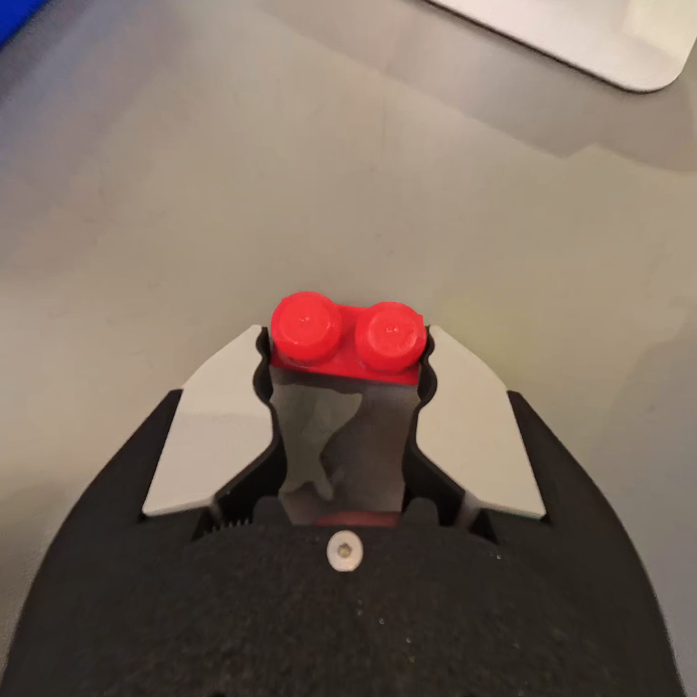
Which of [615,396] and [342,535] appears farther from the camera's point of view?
[615,396]

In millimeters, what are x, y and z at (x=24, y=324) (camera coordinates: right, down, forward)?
(-163, -12, 147)

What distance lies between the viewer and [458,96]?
180mm

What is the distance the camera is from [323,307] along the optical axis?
0.354ft

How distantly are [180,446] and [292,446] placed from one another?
7.4 cm

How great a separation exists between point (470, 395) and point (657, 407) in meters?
0.134

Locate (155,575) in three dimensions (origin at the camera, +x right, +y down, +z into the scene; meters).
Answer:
(-0.031, 0.036, 0.046)

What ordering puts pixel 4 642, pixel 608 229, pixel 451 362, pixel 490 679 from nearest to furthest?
pixel 490 679, pixel 451 362, pixel 4 642, pixel 608 229

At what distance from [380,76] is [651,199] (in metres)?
0.177

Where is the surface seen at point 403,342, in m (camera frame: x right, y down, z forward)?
(0.020, -0.002, 0.105)

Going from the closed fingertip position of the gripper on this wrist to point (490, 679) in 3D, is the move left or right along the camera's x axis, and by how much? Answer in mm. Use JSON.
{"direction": "right", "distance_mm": 19}

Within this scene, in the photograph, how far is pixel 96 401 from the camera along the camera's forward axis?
0.141 metres

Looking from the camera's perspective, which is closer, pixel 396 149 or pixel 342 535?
pixel 342 535

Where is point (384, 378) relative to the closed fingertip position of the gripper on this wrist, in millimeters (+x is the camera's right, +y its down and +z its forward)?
(16, 22, -21)

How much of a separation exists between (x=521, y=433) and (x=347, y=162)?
0.549 feet

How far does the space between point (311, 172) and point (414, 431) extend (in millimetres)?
158

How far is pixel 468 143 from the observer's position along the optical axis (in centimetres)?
17.4

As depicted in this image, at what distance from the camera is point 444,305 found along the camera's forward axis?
0.155 m

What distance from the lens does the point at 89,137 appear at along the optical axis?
0.551 ft

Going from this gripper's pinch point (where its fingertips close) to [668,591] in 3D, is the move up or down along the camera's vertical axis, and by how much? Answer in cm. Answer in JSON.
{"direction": "down", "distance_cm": 11.9}

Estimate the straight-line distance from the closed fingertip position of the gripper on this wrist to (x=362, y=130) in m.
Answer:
0.124

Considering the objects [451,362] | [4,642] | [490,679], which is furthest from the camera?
[4,642]

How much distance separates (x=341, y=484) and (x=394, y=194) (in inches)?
6.20

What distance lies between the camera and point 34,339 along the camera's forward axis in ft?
0.478

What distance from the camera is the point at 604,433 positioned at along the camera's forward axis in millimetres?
144

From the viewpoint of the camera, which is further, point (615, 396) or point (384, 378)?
point (615, 396)

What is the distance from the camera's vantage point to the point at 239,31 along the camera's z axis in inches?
7.30
